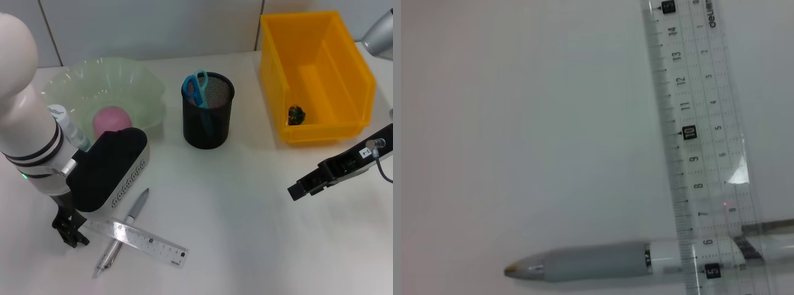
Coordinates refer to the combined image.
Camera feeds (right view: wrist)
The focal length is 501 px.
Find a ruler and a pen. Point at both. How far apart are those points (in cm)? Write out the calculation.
Ruler: pixel (707, 151), depth ≈ 19.2 cm
Pen: pixel (604, 261), depth ≈ 18.5 cm
Difference in the image plane ≈ 5.6 cm
Depth difference = 19.2 − 18.5 = 0.7 cm
Distance = √(difference in the image plane² + depth difference²) = √(5.6² + 0.7²) = 5.6 cm
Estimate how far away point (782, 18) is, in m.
0.193
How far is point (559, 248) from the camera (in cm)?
19.4
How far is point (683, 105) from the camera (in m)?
0.195
